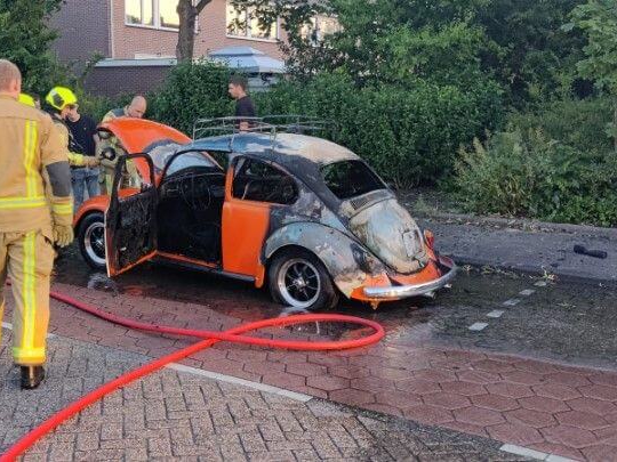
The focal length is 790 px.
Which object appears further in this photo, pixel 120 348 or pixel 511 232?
pixel 511 232

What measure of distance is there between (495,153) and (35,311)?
7521 millimetres

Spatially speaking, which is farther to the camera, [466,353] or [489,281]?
[489,281]

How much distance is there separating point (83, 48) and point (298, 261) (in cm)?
2127

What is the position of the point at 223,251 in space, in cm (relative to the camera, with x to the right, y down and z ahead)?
(-76, 18, 708)

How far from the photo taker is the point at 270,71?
18.7 m

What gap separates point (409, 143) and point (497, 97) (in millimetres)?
1976

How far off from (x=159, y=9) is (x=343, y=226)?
2228cm

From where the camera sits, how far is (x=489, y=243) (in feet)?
30.2

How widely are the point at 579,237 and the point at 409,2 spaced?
604 centimetres

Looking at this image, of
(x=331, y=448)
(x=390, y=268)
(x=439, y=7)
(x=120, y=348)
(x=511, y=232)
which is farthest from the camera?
(x=439, y=7)

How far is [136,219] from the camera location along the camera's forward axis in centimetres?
703

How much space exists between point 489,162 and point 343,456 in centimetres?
716

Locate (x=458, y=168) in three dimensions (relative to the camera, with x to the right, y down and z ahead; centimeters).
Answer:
(205, -86, 1104)

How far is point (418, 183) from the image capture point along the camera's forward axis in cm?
1242

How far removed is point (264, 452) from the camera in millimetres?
3943

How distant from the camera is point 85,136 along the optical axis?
29.7 ft

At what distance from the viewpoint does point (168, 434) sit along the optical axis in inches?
161

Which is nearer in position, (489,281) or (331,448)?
(331,448)

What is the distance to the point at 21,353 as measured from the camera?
14.8 ft

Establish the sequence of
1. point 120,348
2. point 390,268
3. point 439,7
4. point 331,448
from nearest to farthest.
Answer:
1. point 331,448
2. point 120,348
3. point 390,268
4. point 439,7

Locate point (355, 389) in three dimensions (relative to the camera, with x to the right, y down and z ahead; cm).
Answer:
(29, 97, 490)

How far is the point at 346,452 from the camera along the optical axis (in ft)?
13.1
